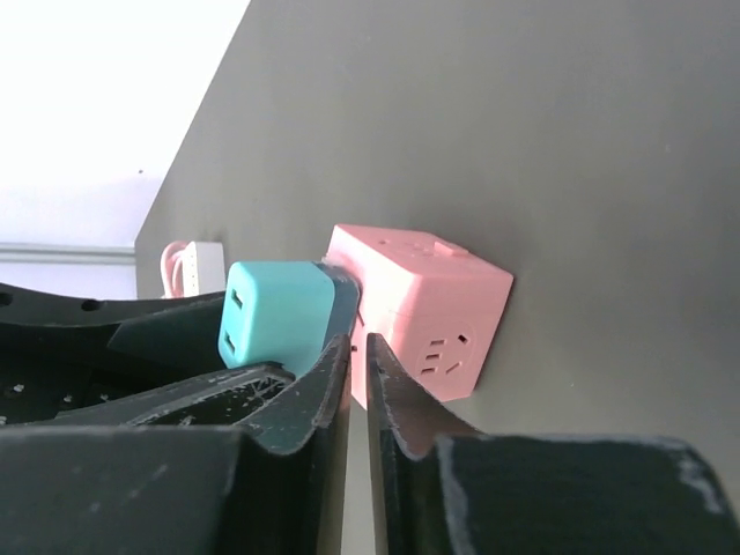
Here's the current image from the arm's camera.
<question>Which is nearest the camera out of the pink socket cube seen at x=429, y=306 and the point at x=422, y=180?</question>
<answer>The pink socket cube seen at x=429, y=306.</answer>
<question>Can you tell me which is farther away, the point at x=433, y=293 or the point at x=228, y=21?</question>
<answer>The point at x=228, y=21.</answer>
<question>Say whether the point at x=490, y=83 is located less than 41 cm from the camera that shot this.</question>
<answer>Yes.</answer>
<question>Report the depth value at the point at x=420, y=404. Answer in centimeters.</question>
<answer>8.9 cm.</answer>
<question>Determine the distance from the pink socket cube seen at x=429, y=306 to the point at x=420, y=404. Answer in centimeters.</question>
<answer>7.3 cm.</answer>
